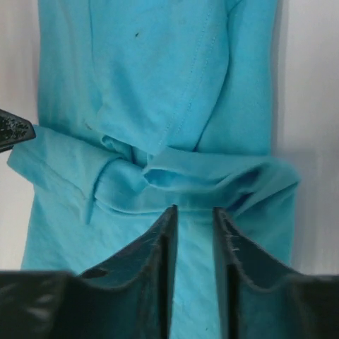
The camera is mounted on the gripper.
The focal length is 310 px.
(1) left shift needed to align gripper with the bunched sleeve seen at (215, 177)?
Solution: No.
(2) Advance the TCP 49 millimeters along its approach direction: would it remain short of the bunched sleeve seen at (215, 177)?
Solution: No.
